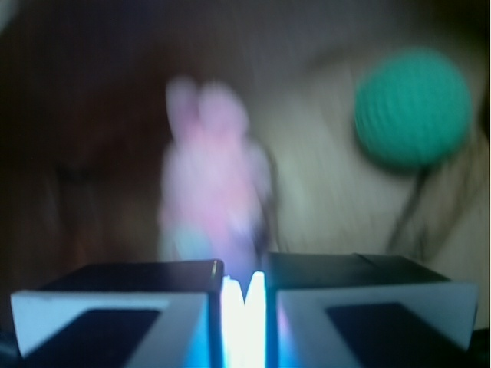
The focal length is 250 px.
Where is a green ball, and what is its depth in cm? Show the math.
Position in the image: (413, 103)
Edge pixels: (362, 145), (462, 78)
Size in pixels = √((462 - 362)² + (145 - 78)²) = 120 px
Physical size ≈ 3.9 cm
Distance = focal length · physical size / size in pixels = 250 · 3.9 / 120 = 8.1 cm
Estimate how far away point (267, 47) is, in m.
0.110
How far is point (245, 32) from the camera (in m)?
0.104
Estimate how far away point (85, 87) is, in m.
0.092
